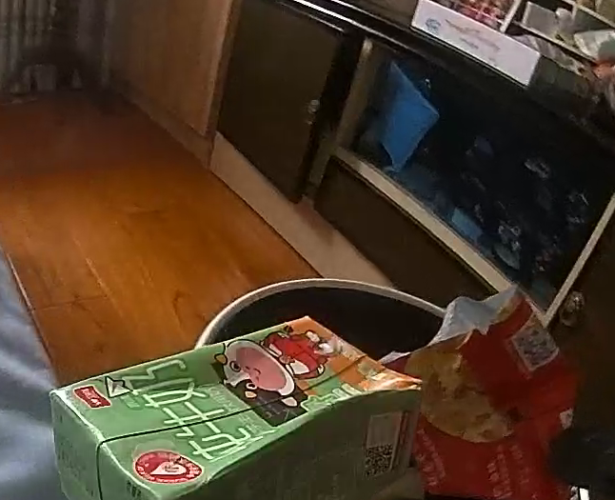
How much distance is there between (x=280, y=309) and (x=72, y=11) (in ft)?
6.653

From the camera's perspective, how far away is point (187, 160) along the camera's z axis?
5.796ft

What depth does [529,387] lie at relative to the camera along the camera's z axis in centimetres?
18.1

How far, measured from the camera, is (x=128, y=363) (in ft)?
3.262

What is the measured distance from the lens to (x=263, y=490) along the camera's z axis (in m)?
0.112

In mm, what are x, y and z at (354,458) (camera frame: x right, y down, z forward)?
(12, 48, 133)

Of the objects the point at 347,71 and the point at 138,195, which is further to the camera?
the point at 138,195

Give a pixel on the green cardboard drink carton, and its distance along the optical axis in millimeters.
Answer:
[231,451], 109 millimeters

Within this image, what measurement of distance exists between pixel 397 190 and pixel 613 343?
520mm

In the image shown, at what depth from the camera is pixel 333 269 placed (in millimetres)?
1347

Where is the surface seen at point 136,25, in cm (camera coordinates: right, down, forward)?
(-53.6, -81.2, 191.6)

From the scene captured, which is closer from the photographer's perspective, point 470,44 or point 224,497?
point 224,497

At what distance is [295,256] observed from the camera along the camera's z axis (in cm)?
144.8

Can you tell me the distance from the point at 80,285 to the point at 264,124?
23.75 inches

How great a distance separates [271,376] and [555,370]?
103mm

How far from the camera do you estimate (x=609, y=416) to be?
85.5cm

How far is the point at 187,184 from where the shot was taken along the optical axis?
162.8cm

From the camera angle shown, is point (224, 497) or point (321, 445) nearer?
point (224, 497)
